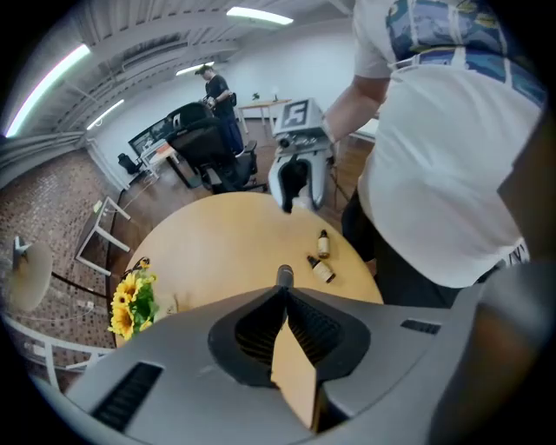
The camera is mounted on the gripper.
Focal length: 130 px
[request] Let me know the depth of the spot at pixel [159, 220]. [centimeters]
[reply] 170.6 cm
[request] Camera-to-spot at pixel [254, 98] range (centimeters)?
[reply] 262.7 cm
[request] What's the z-distance of the spot at pixel [291, 111] from the camera (centimeters)?
[reply] 18.9 cm
[request] Please estimate how far the spot at pixel [373, 282] lies from the spot at pixel [254, 98]. [centimeters]
[reply] 411.0 cm
[request] What's the camera depth reading for the spot at pixel [201, 278] (centimeters)?
[reply] 33.5 cm
[request] Depth estimate for the spot at pixel [312, 257], please. [centimeters]
[reply] 31.6 cm
